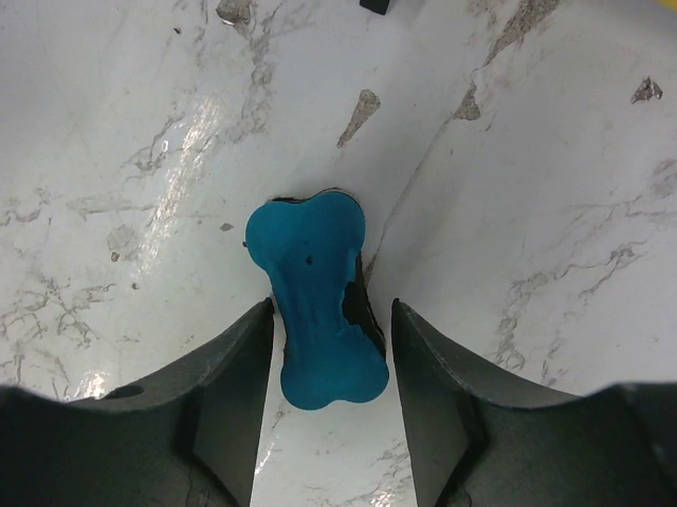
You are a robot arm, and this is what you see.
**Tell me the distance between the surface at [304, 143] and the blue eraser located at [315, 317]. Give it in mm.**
59 mm.

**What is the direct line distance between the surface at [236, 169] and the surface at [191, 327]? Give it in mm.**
63 mm.

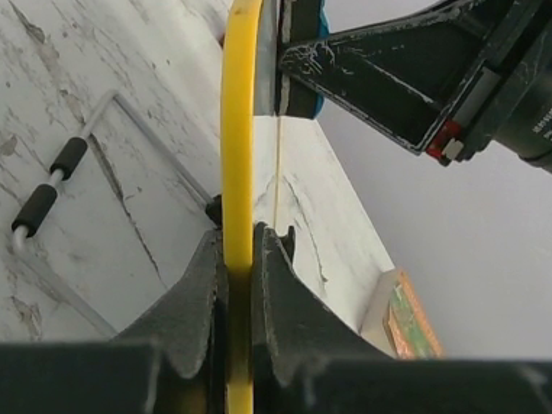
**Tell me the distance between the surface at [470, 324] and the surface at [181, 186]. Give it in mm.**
637 mm.

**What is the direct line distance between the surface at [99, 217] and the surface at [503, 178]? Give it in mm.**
655 mm.

